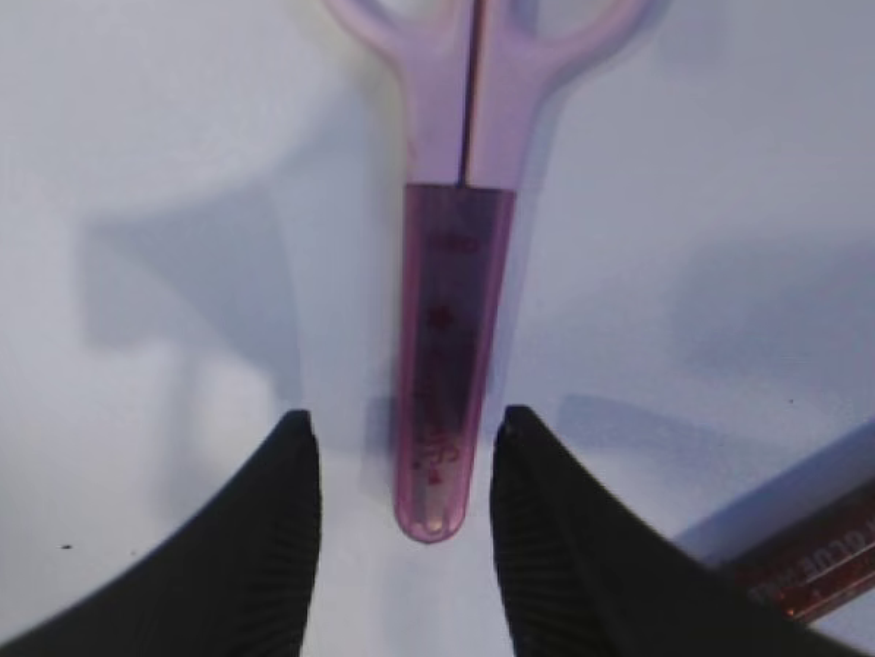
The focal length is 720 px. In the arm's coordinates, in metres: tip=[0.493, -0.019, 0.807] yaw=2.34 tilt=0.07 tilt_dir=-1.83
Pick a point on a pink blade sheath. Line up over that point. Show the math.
Pink blade sheath: at (457, 226)
Going straight down, the gripper lands at: (404, 403)
Offset right in the picture ≈ 0.009 m
Offset up in the picture ≈ 0.032 m
Picture right, in the arm's axes = (cos(yaw), sin(yaw)) = (cos(2.34), sin(2.34)) = (-0.696, 0.718)
Picture up, in the arm's axes = (-sin(yaw), cos(yaw)) = (-0.718, -0.696)
Move = offset right × picture right + offset up × picture up = 0.009 × (-0.696, 0.718) + 0.032 × (-0.718, -0.696) = (-0.029, -0.016) m
Goal = tip + move = (0.493, -0.019) + (-0.029, -0.016) = (0.464, -0.035) m
Distance to move = √((-0.029)² + (-0.016)²) = 0.033 m
Lined up already (within 0.02 m)? 0.033 ≥ 0.02, so no
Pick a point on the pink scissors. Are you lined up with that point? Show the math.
Pink scissors: at (476, 75)
Going straight down, the gripper lands at: (404, 403)
Offset right in the picture ≈ 0.012 m
Offset up in the picture ≈ 0.055 m
Picture right, in the arm's axes = (cos(yaw), sin(yaw)) = (cos(2.34), sin(2.34)) = (-0.696, 0.718)
Picture up, in the arm's axes = (-sin(yaw), cos(yaw)) = (-0.718, -0.696)
Move = offset right × picture right + offset up × picture up = 0.012 × (-0.696, 0.718) + 0.055 × (-0.718, -0.696) = (-0.048, -0.030) m
Goal = tip + move = (0.493, -0.019) + (-0.048, -0.030) = (0.445, -0.049) m
Distance to move = √((-0.048)² + (-0.030)²) = 0.057 m
Lined up (within 0.02 m)? 0.057 ≥ 0.02, so no
